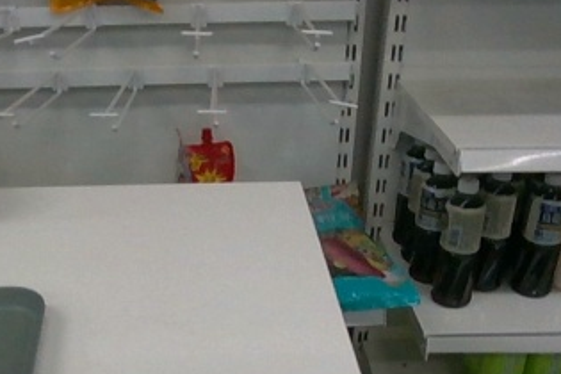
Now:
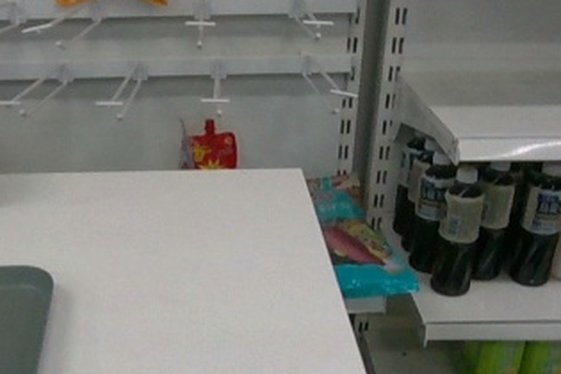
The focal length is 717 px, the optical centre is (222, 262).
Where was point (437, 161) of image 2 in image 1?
[437, 170]
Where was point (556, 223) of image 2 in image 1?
[559, 234]
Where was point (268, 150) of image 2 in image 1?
[265, 158]
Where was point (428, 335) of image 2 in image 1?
[429, 348]
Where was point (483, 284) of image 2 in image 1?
[484, 295]
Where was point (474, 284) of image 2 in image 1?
[475, 295]
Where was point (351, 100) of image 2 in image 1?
[350, 110]
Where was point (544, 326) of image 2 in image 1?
[546, 339]
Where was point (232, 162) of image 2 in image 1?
[229, 172]
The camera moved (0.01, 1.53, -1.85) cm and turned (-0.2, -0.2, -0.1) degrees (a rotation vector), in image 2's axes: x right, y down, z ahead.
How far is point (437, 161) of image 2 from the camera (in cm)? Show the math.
Same point in image 1: (437, 170)
Lens distortion: small
Without the rotation = (437, 170) rotated by (0.2, 0.2, 0.1) degrees = (440, 168)
Disparity in y = 168 - 161 = 7 px, too small to triangulate
Depth ~ 112.4 cm
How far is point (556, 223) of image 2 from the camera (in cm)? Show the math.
Same point in image 1: (559, 234)
Lens distortion: small
Without the rotation = (559, 234) rotated by (0.2, 0.2, 0.1) degrees = (562, 232)
Disparity in y = 232 - 223 = 9 px, too small to triangulate
Depth ~ 110.3 cm
